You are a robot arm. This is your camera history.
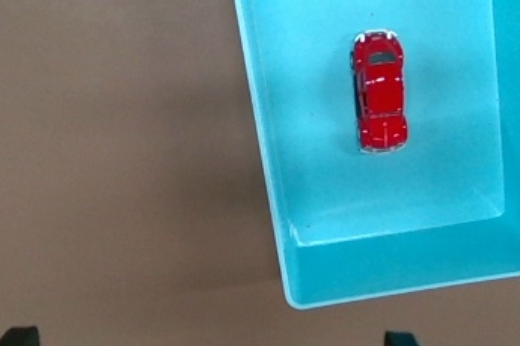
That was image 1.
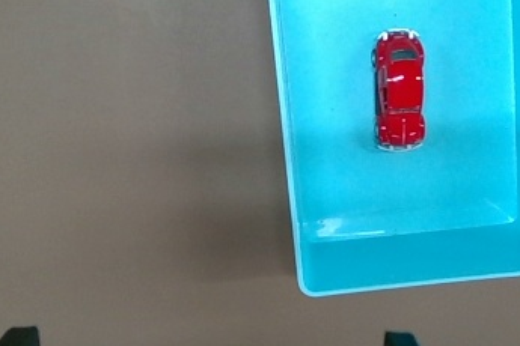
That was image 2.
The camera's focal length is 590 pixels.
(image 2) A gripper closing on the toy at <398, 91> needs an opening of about 4.2 cm.
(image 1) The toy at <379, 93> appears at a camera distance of 51.8 cm.
